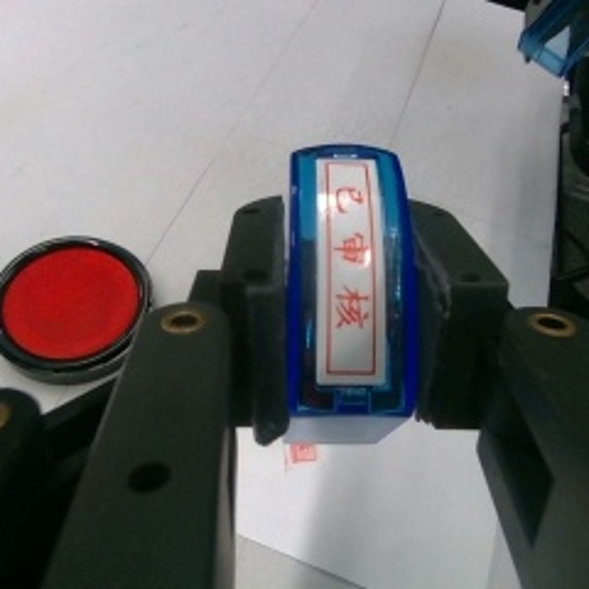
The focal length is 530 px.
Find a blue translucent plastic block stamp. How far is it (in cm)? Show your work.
Pixel: (349, 249)
Endpoints: (350, 440), (354, 146)
Size in the image = sqrt((354 - 350)**2 + (440 - 146)**2) = 294 px
True size ~ 5.9 cm
Depth = focal length * true size / size in the image = 530 * 5.9 / 294 = 10.6 cm
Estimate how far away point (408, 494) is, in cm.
21.8
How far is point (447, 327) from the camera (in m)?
0.086
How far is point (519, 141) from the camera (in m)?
0.353
